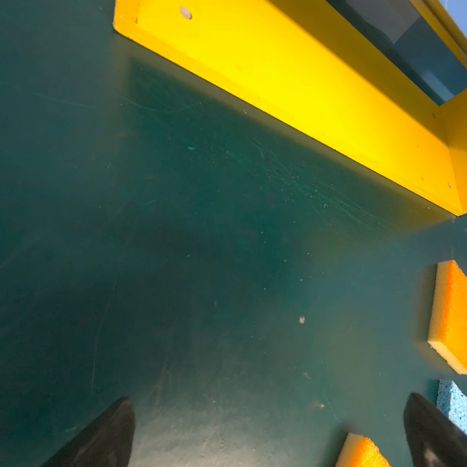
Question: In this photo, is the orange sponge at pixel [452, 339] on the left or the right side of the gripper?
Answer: right

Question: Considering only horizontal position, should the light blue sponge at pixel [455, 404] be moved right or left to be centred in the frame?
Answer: left

